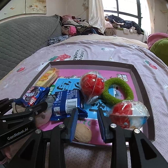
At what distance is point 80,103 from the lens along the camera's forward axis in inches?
5.39

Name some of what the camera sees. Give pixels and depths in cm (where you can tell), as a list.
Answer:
- pink-and-blue cookie pack (33,97): 13.0 cm
- shallow tray (88,62): 25.4 cm
- wrapped red ball (91,85): 13.5 cm
- green ring (117,90)
- blue cookie pack (66,103): 13.7 cm
- walnut (83,133): 9.6 cm

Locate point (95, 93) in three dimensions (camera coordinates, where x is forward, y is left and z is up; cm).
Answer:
(13.8, -2.0, -1.6)

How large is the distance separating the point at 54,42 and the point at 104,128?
1144 millimetres

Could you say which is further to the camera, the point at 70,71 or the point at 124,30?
the point at 124,30

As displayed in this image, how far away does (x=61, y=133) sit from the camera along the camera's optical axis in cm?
6.4

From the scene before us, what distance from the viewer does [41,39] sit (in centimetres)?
82.7

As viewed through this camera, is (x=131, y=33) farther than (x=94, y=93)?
Yes

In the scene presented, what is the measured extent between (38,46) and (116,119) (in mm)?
1082

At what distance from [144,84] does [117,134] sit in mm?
209

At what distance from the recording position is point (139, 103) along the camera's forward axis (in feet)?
0.309

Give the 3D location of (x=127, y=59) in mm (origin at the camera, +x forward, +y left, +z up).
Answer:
(296, -184, 108)

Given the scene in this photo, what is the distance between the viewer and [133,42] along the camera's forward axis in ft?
2.598

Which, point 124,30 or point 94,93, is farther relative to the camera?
point 124,30

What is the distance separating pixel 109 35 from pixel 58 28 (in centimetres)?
150.5

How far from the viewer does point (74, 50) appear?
444 mm

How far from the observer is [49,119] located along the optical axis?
13.3 centimetres

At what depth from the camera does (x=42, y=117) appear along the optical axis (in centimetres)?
12.4
